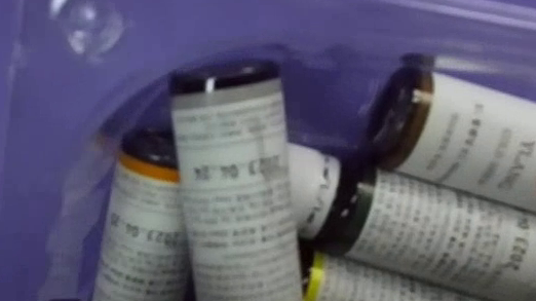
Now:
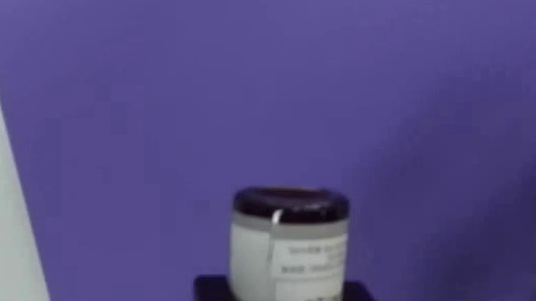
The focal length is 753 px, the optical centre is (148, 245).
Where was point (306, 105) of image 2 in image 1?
out of view
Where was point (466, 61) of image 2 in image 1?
out of view
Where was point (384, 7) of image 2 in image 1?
out of view
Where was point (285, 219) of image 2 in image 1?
moved
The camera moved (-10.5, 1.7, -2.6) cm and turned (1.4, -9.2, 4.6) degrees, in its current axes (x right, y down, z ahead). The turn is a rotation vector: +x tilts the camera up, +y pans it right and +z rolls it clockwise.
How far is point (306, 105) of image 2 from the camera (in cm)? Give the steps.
Match in image 1: out of view, so can't triangulate
Estimated depth ≈ 23.7 cm
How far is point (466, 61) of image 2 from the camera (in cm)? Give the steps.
Match in image 1: out of view, so can't triangulate
Estimated depth ≈ 22.3 cm
